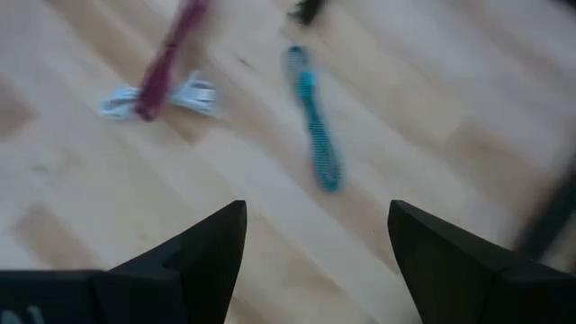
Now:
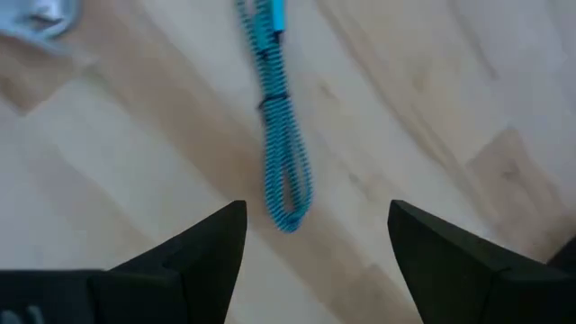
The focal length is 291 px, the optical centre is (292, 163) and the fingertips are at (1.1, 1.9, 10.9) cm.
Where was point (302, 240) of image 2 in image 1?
[342, 202]
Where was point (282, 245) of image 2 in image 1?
[327, 203]
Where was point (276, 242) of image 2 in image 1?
[323, 201]
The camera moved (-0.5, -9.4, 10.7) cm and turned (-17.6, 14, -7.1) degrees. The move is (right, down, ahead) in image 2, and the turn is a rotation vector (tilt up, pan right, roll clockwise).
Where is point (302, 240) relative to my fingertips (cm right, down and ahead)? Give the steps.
Same point in image 1: (342, 202)
Lens distortion: small
Without the rotation = (342, 202) rotated by (17.6, -14, 7.1) degrees = (270, 113)
Parallax in y = 113 − 240 = -127 px
Pixels from centre = 113 − 163 = -50 px
Depth = (focal length × move down − pixels from centre × move ahead) ÷ parallax = (291 × (-9.4) − (-50) × 10.7) ÷ (-127) = (-2735.4 − (-535)) ÷ (-127) = -2200.4 ÷ (-127) = 17.3 cm
Right of the camera = (x − centre x) × depth ÷ focal length = (302 − 292) × 17.3 ÷ 291 = 0.6 cm
Down from the camera = (y − centre y) × depth ÷ focal length = (240 − 163) × 17.3 ÷ 291 = 4.6 cm
From the fingertips = (right, down, depth) − fingertips = (0.6, 4.6, 17.3) − (1.1, 1.9, 10.9) = (-0.5, 2.7, 6.4) cm
Would closing now pinch that exact spot? no
